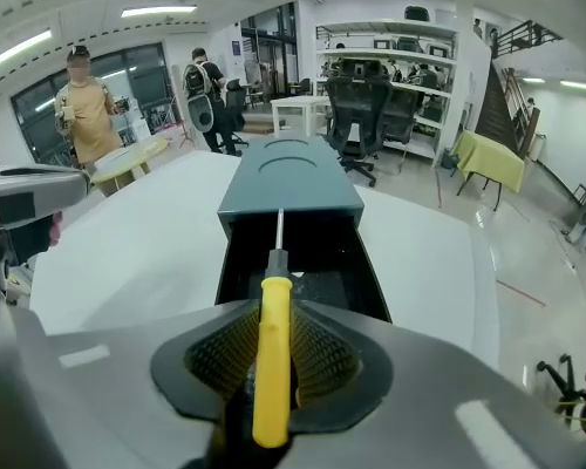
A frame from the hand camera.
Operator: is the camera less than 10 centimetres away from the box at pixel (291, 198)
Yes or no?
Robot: no
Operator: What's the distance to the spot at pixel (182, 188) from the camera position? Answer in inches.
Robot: 14.0 inches
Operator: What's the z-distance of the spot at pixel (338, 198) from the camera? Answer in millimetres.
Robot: 181 millimetres
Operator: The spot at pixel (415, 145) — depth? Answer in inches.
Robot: 90.3 inches
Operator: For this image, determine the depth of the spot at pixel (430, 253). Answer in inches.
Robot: 8.6 inches
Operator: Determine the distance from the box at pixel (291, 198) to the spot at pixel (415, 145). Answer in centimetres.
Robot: 315.1 centimetres
